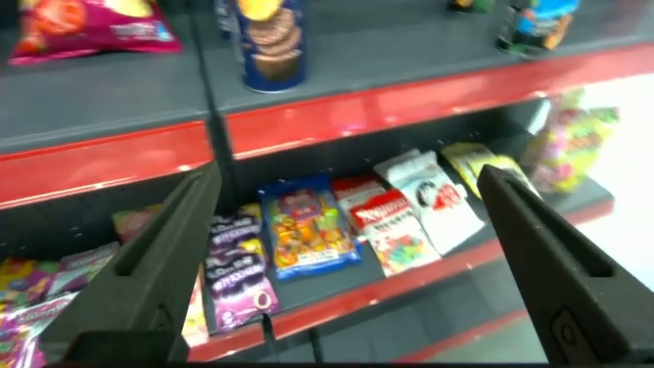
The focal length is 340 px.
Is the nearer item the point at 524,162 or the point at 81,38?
the point at 81,38

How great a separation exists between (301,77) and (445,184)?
1.822 ft

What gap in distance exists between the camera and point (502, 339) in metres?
1.118

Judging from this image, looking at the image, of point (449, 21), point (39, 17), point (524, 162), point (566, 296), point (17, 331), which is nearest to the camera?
point (566, 296)

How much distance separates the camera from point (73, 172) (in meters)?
0.264

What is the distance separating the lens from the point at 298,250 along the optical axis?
65.1 centimetres

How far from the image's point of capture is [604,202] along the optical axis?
2.792ft

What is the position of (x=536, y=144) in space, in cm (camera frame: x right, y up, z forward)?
(51.8, 10.9, 82.7)

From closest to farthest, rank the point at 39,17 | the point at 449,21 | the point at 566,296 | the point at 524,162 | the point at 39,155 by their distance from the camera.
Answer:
the point at 566,296 < the point at 39,155 < the point at 39,17 < the point at 449,21 < the point at 524,162

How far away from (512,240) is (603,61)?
42.5 centimetres

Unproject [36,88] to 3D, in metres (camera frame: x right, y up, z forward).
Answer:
(-0.287, 0.098, 0.326)

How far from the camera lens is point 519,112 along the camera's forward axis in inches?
37.62

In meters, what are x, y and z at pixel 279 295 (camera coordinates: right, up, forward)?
(-0.090, -0.199, 0.619)

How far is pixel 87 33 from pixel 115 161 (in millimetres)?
193

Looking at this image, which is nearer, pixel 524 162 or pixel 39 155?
pixel 39 155

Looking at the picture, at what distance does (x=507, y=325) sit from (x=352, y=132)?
1.125 m

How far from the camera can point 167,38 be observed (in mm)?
381

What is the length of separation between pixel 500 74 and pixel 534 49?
0.224ft

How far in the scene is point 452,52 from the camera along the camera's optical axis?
1.273ft

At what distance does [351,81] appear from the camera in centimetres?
32.7

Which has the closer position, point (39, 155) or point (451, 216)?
point (39, 155)

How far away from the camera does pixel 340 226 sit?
2.301 feet

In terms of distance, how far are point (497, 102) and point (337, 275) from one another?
418 millimetres
